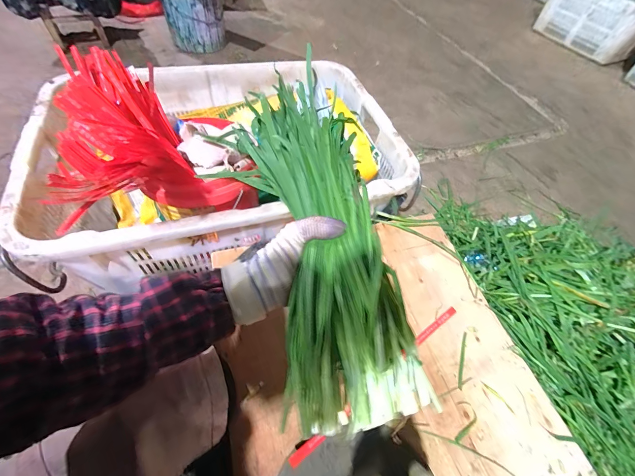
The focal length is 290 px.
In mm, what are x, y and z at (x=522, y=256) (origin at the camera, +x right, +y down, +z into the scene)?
(391, 34, 553)

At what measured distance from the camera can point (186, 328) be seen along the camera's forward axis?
0.28 metres

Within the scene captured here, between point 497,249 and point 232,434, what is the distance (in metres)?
0.58

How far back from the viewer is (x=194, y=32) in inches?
49.89

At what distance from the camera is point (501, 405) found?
424mm

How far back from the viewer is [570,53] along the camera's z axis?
5.669 ft

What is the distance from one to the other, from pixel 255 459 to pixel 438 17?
7.663 ft

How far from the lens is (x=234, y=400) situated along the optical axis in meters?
0.39

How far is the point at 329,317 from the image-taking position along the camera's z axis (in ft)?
0.89

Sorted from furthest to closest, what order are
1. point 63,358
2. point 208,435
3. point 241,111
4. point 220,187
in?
point 241,111 > point 220,187 > point 208,435 > point 63,358

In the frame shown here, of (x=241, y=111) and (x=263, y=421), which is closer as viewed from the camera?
(x=263, y=421)

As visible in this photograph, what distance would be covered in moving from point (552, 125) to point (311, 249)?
4.994 feet

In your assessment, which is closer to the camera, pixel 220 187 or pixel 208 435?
pixel 208 435

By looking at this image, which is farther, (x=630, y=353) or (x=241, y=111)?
(x=241, y=111)

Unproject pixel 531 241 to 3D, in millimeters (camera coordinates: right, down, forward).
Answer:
(415, 6, 564)

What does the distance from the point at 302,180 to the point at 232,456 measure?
0.35 metres

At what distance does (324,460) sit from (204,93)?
30.49 inches

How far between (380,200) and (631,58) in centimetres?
221.3

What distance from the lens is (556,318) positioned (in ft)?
1.59

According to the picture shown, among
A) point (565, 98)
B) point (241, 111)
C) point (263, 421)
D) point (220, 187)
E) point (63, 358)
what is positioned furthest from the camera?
point (565, 98)

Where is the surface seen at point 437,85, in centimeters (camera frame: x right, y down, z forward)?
(56.6, -72.5, 137.3)

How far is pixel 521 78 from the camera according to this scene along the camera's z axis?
1527 millimetres

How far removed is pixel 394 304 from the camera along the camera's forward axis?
294 mm
